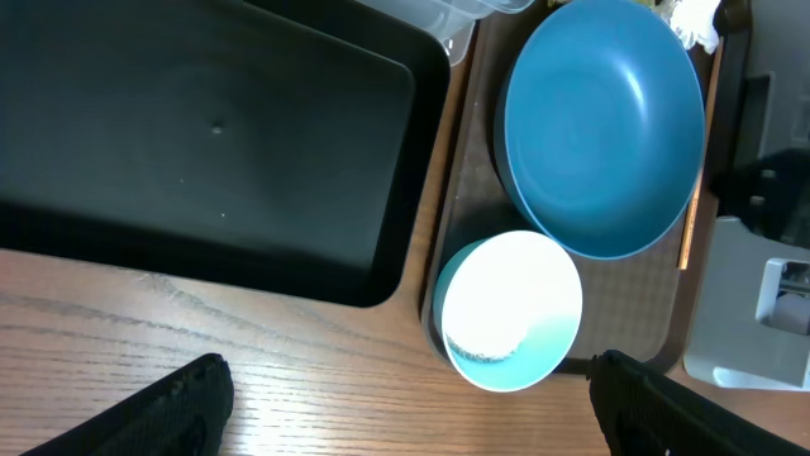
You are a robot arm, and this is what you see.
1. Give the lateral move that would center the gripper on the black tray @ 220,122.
12.1 centimetres to the left
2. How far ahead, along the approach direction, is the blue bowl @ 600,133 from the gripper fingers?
roughly 29.6 centimetres
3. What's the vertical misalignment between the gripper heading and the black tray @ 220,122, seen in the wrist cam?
1.7 centimetres up
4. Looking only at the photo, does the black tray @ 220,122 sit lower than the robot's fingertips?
no
